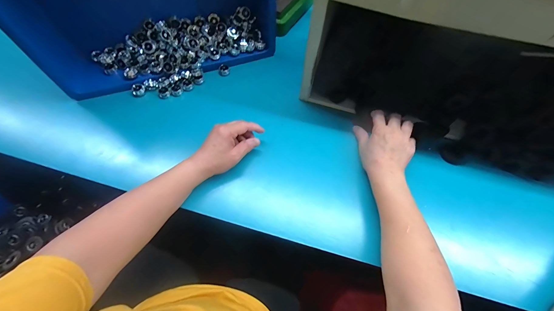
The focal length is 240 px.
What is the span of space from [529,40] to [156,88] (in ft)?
2.07

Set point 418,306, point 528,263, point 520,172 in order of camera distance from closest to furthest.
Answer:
point 418,306
point 528,263
point 520,172

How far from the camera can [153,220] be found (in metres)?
0.36

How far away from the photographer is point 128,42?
521mm

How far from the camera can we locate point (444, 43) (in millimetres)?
417

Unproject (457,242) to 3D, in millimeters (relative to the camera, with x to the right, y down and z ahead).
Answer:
(301, 145, 397)

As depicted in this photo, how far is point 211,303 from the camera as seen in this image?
1.392ft

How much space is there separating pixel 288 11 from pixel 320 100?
281mm

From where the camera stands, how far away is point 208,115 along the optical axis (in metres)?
0.61

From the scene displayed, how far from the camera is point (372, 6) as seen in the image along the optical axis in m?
0.32

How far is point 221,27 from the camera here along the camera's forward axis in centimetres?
54.7

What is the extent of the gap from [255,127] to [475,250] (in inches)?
16.51

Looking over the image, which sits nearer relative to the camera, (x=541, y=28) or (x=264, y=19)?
(x=541, y=28)

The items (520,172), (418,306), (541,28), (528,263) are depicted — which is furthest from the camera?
(520,172)

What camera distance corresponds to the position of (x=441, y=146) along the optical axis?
0.47 metres

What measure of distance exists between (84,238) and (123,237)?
0.149 ft

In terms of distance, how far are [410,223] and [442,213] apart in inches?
5.83

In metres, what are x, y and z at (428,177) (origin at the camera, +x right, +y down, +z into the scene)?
(0.295, 0.043, 0.461)

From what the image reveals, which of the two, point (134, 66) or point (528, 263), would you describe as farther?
point (134, 66)

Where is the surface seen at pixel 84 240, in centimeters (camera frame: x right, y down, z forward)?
(-25.5, 11.3, 31.3)

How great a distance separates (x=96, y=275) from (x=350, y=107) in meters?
0.51

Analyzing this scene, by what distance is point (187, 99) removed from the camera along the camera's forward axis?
54.9 cm

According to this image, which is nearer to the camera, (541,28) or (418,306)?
(418,306)
